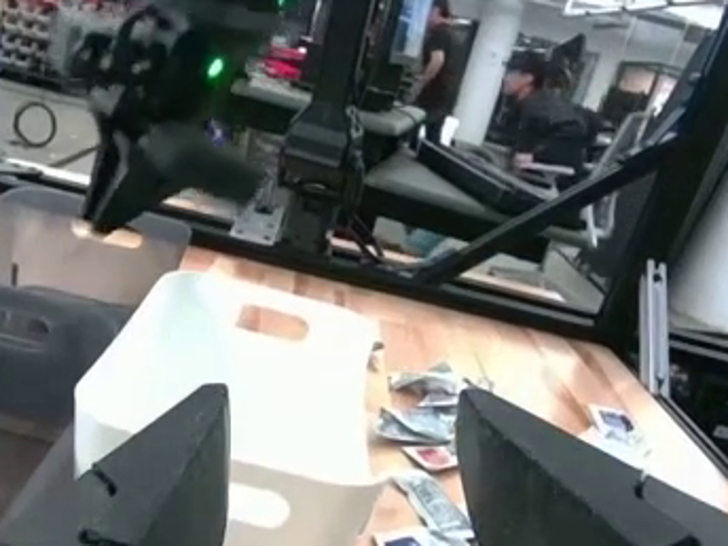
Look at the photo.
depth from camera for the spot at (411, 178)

116.3 cm.

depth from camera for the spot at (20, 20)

395.6 cm.

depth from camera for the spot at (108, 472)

7.1 cm.

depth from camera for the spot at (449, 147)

137.8 cm.

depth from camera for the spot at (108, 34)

37.8 cm.

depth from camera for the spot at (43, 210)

53.7 cm.

